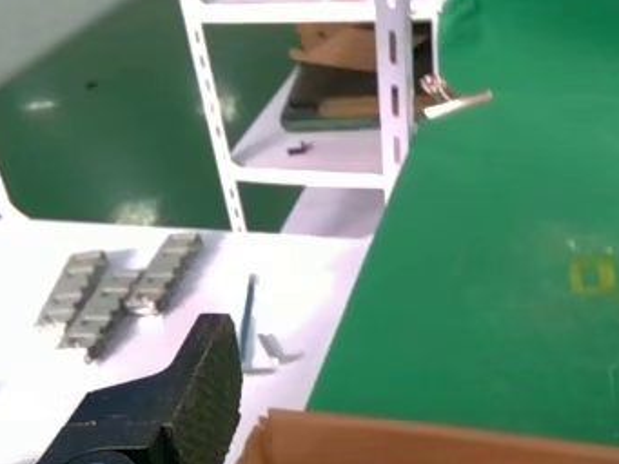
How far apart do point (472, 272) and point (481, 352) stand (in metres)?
0.082

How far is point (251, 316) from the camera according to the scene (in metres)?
0.711

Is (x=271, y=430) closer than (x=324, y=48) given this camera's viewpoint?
Yes

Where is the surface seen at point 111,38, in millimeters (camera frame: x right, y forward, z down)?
(-763, 3351, -761)

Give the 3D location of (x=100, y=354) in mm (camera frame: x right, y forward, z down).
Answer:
(-175, 708, 107)

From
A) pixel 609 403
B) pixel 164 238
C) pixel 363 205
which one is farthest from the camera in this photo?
pixel 363 205

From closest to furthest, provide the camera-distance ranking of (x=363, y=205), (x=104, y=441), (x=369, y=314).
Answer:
(x=104, y=441) < (x=369, y=314) < (x=363, y=205)

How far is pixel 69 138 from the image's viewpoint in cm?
265.9

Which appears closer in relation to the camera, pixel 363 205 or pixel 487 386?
pixel 487 386

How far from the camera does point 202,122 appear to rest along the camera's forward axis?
2.638 meters

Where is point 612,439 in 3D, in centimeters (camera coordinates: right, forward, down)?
(16.6, 40.8, 11.4)

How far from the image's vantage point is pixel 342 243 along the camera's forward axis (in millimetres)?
796

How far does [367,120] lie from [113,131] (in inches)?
45.45

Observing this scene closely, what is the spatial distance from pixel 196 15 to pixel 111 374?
0.960 metres

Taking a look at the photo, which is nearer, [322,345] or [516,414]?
[516,414]

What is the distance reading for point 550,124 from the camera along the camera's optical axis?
0.713 m

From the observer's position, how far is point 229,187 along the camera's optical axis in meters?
1.741

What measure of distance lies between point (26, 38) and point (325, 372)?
302 millimetres

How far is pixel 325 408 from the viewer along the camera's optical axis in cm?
46.0

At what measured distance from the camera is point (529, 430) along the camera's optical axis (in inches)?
16.61

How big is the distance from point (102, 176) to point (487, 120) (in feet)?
6.087

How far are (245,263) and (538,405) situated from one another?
40.1 centimetres

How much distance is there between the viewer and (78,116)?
9.141 feet
